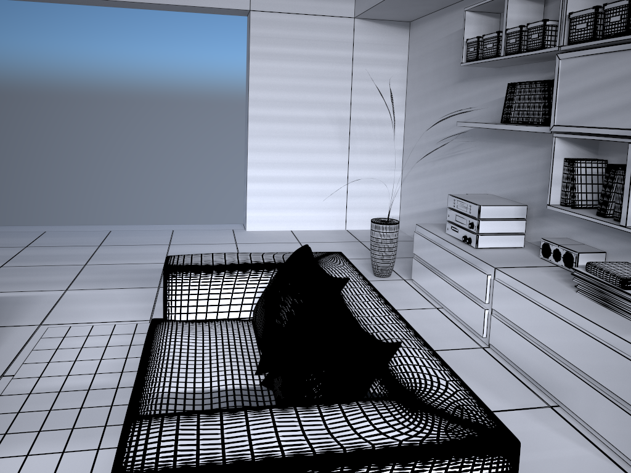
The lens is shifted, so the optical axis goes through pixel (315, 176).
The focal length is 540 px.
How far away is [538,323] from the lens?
8.27ft

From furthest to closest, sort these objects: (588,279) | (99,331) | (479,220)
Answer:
(479,220)
(99,331)
(588,279)

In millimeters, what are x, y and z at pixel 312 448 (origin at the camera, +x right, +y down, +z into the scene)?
(-7, 581, 1157)

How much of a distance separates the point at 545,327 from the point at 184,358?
1597 mm

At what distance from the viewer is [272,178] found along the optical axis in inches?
221

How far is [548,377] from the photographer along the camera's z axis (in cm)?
245

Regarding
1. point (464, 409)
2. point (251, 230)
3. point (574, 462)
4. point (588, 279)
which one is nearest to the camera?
point (464, 409)

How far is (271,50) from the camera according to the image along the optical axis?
5447 mm

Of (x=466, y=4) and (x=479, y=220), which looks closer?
(x=479, y=220)

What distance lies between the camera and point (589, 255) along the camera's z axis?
113 inches

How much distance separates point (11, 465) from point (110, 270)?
91.4 inches

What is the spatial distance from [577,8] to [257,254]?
207cm

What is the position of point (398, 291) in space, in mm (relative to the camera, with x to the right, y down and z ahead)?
(592, 826, 3881)

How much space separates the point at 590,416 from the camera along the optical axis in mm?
2184

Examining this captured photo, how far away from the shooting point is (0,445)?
200 cm

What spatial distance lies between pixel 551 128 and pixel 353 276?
1.38 metres

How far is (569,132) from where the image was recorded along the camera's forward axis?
9.63ft

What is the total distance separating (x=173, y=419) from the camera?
1.25 metres

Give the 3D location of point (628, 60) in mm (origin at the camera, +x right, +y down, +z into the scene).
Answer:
(1363, -506, 2366)

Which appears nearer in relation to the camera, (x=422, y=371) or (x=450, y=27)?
(x=422, y=371)

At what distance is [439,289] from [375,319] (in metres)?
1.81

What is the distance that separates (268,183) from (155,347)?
3504 millimetres

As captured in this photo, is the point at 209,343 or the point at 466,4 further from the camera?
the point at 466,4
